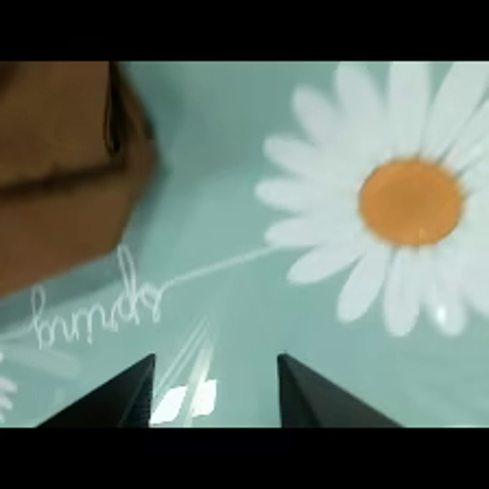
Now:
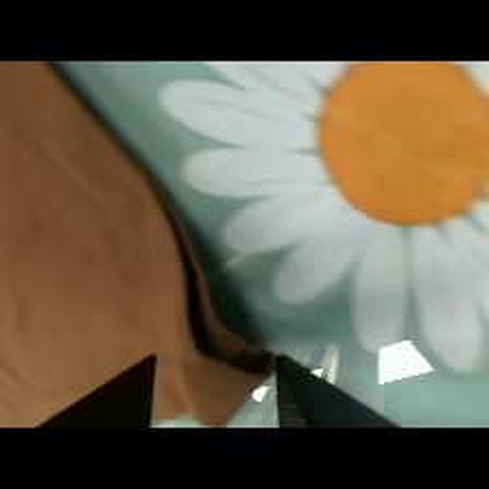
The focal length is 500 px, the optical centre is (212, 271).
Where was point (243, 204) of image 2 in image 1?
[289, 217]
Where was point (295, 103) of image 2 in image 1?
[350, 164]
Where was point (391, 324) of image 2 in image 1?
[361, 313]
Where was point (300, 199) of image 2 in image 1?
[331, 222]
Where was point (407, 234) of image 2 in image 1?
[390, 256]
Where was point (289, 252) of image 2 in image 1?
[309, 255]
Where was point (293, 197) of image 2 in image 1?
[327, 220]
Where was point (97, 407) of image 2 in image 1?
on the gripper
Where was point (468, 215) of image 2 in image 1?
[429, 250]
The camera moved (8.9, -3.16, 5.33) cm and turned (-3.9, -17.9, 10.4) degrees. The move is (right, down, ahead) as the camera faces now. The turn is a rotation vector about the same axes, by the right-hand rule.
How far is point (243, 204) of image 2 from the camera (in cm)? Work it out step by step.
Match in image 1: (289, 217)
Lens distortion: small
With the camera's turn undone = (289, 217) rotated by (3.9, 17.9, -10.4) degrees = (448, 145)
Parallax in x = 448 - 243 = 205 px
Pixels from centre = 448 - 212 = 236 px
Depth = (focal length * move right - pixels from centre * move ahead) / parallax = (500 * 8.9 - 236 * 5.33) / 205 = (4450 - 1257.88) / 205 = 3192.12 / 205 = 15.6 cm
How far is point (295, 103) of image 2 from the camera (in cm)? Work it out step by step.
Match in image 1: (350, 164)
Lens distortion: small
With the camera's turn undone = (350, 164) rotated by (3.9, 17.9, -10.4) degrees = (514, 66)
Parallax in x = 514 - 295 = 219 px
Pixels from centre = 514 - 212 = 302 px
Depth = (focal length * move right - pixels from centre * move ahead) / parallax = (500 * 8.9 - 302 * 5.33) / 219 = (4450 - 1609.66) / 219 = 2840.34 / 219 = 13.0 cm
